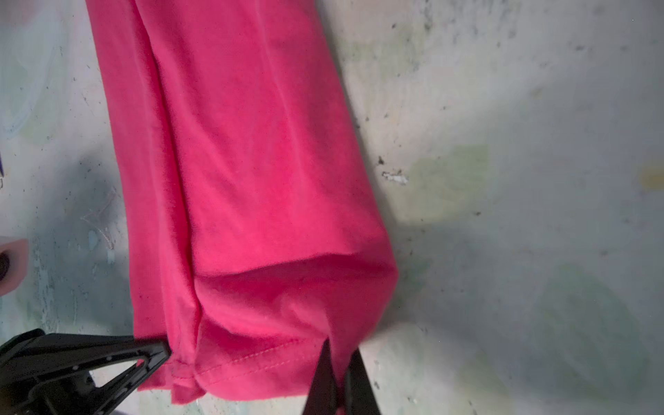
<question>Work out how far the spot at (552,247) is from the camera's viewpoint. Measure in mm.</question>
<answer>85 mm.</answer>
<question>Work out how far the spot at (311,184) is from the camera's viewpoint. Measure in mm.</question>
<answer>110 mm.</answer>
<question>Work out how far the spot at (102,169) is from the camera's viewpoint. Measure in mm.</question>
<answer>209 mm.</answer>
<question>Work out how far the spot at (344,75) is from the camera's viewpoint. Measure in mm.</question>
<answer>111 mm.</answer>
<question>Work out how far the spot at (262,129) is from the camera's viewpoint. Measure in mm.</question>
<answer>124 mm.</answer>
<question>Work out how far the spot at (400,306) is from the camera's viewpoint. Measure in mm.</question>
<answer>108 mm.</answer>
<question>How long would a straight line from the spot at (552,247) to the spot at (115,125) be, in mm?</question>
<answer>282 mm.</answer>
